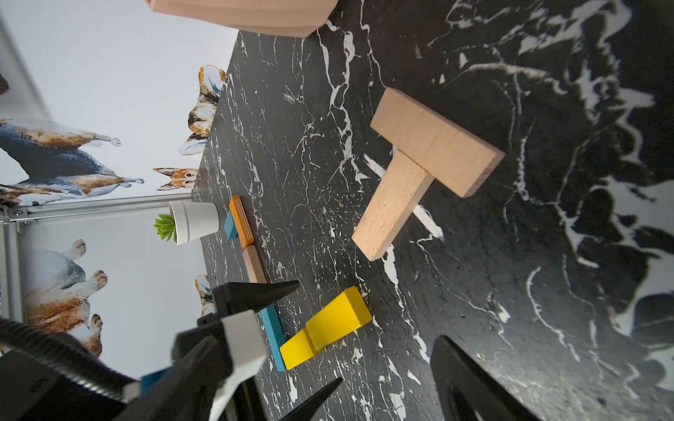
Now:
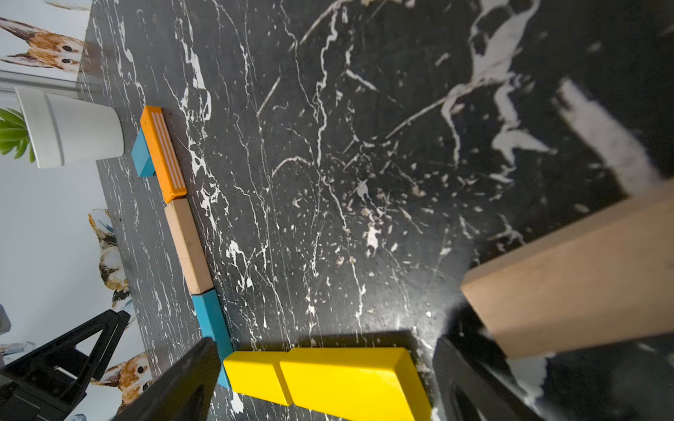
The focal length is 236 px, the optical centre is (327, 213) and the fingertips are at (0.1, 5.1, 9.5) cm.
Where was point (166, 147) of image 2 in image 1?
[243, 216]
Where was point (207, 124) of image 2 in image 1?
[262, 198]
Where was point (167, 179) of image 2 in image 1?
[244, 234]
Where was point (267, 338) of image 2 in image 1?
[302, 321]
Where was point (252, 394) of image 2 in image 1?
[296, 363]
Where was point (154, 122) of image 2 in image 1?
[236, 204]
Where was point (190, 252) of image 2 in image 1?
[257, 277]
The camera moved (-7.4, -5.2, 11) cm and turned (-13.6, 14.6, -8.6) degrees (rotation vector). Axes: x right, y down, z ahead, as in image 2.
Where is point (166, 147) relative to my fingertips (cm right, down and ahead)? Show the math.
Same point in image 1: (243, 216)
Lens distortion: small, but non-square pixels can throw off triangulation
Estimated depth ≈ 23.7 cm
Right of the camera ≈ -16.1 cm
Down from the camera ≈ -6.2 cm
From the fingertips = (right, down, depth) - fingertips = (-16.1, -6.2, 23.7) - (0.1, 5.1, 9.5) = (-16.2, -11.3, 14.2) cm
Between the fingers? no
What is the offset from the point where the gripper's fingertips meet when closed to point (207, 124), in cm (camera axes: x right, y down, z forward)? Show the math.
Same point in image 1: (262, 198)
Lens distortion: small
Corrected for the turn = (262, 198) rotated by (13.6, -14.6, 8.6) degrees = (193, 118)
Parallax in x = 193 - 207 = -14 px
Pixels from centre = 193 - 327 = -134 px
Depth = (focal length · move right - pixels from centre · move ahead) / parallax = (236 · (-7.4) - (-134) · 11) / (-14) = (-1746.4 - (-1474)) / (-14) = -272.4 / (-14) = 19.5 cm
Right of the camera ≈ -9.8 cm
Down from the camera ≈ -6.8 cm
From the fingertips = (right, down, depth) - fingertips = (-9.8, -6.8, 19.5) - (0.1, 5.1, 9.5) = (-9.9, -11.9, 10.0) cm
Between the fingers? no
